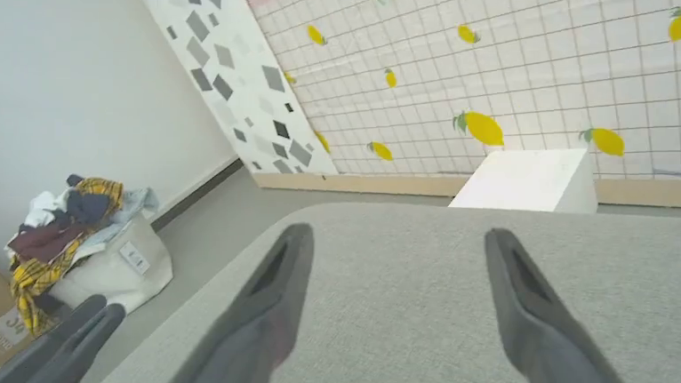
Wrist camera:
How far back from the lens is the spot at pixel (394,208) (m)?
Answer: About 0.553 m.
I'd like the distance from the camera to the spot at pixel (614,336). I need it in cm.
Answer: The camera is 26.4 cm from the spot at pixel (614,336).
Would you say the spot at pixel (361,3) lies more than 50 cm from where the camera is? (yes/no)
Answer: yes
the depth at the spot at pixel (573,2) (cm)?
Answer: Looks like 70.0 cm.
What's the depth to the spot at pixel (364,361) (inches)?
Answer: About 13.6 in from the camera.
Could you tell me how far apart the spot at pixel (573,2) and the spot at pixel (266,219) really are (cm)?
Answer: ~119.6 cm
